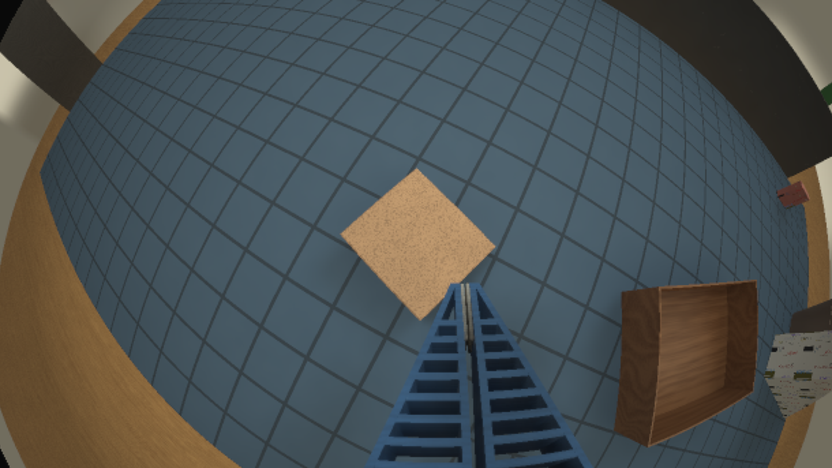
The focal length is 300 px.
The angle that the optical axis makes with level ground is 76°.
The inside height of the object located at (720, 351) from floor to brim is 3.8 cm.
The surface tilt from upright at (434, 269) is 90°.
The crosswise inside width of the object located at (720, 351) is 10.3 cm.
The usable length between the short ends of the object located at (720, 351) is 15.5 cm.
